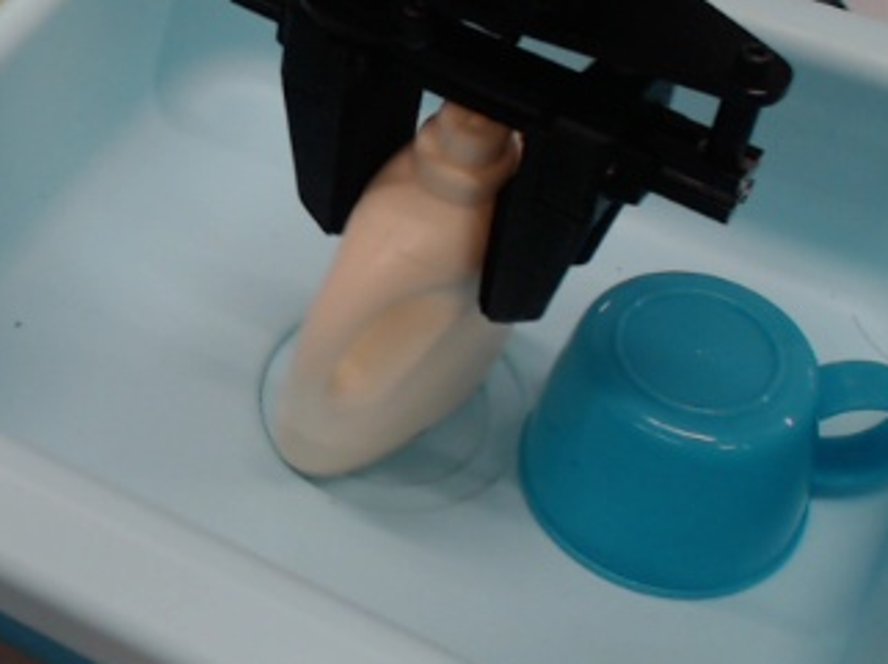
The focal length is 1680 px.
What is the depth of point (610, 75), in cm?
27.6
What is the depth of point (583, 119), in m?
0.274
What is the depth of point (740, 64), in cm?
26.2
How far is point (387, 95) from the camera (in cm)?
31.9
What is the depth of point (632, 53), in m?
0.263
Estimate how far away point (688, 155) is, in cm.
27.3
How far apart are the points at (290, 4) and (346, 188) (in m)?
0.044
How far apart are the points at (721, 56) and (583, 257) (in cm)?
4.4
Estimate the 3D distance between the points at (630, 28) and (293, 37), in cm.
6.0
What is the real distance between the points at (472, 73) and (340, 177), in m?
0.039
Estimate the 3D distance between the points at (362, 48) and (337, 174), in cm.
3.0
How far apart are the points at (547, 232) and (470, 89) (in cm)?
2.8
